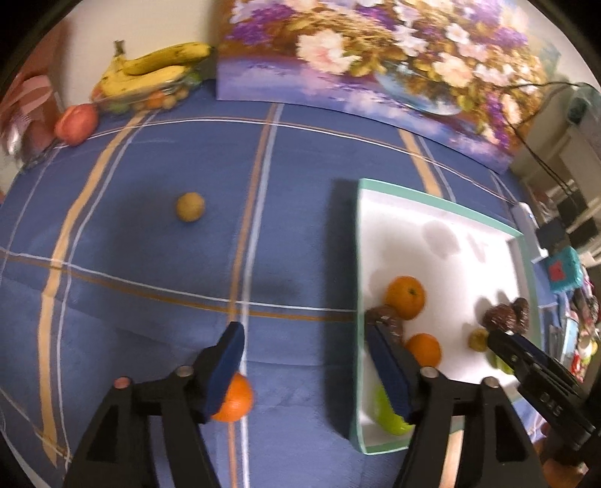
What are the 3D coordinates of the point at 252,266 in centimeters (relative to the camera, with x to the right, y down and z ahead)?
(-4.2, 0.2, 18.5)

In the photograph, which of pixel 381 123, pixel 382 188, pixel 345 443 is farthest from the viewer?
pixel 381 123

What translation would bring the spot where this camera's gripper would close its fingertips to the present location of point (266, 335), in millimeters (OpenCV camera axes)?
(-28, 19, 36)

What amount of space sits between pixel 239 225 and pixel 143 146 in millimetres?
190

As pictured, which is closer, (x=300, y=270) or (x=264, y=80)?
(x=300, y=270)

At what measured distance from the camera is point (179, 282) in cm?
16.9

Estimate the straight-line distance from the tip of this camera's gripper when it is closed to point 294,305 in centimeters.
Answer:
4.9

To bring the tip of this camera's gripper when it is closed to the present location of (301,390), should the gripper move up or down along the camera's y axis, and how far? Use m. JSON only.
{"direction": "down", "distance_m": 0.060}

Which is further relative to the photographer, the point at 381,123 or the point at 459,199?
the point at 381,123

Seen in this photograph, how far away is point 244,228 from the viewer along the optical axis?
195 mm

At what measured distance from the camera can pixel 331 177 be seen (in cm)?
23.1

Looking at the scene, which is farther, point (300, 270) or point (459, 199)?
point (459, 199)

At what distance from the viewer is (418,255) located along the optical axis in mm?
212

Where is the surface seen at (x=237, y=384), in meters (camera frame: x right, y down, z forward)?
(-0.042, 0.077, 0.128)

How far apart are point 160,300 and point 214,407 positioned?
0.128 meters

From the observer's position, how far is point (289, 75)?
0.246m

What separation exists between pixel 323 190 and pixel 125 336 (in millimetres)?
230

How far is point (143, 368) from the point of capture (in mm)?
136

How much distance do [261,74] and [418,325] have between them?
1.213ft

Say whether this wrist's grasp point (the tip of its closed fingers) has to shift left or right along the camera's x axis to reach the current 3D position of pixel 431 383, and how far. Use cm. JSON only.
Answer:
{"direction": "right", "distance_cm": 4.5}

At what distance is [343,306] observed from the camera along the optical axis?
185 millimetres

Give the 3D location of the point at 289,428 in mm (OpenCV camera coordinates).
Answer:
(-11, 124, 141)

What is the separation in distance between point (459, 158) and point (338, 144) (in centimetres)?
25.7

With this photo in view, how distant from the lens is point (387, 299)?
0.174 metres

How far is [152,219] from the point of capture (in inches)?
7.20

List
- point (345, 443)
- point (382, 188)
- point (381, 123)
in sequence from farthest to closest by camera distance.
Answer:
point (381, 123) → point (382, 188) → point (345, 443)

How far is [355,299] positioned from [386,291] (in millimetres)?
36
